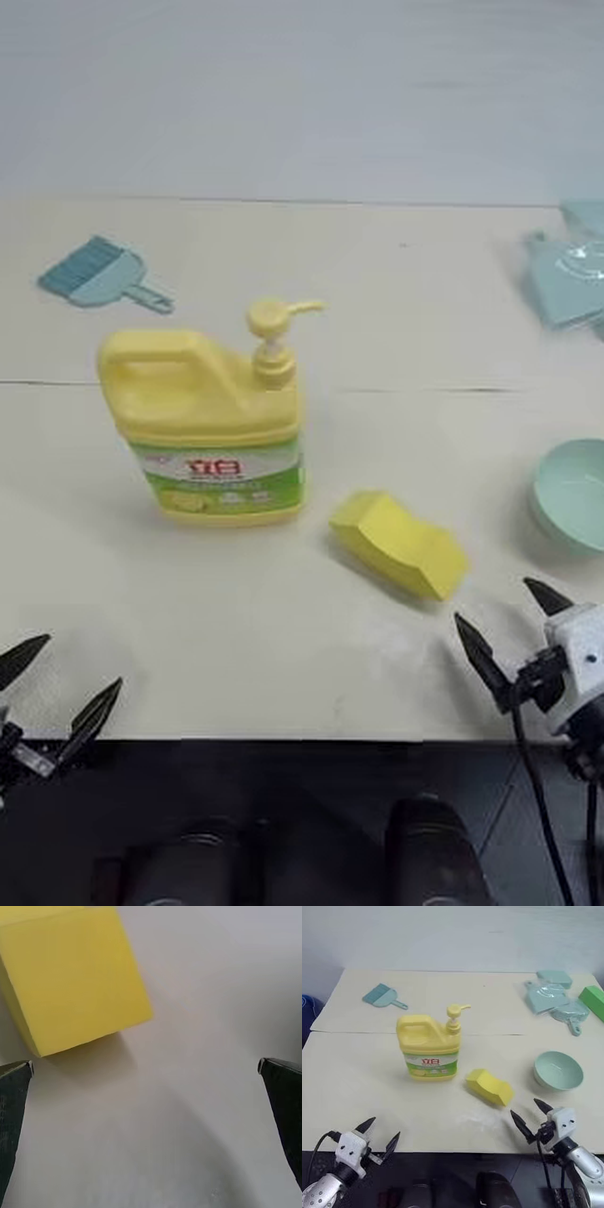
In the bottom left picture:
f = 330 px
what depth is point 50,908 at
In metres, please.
0.140

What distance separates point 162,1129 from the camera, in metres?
0.133

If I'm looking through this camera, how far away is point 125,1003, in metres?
0.126

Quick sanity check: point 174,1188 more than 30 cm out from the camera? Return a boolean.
False

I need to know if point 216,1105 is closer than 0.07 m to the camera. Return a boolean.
False

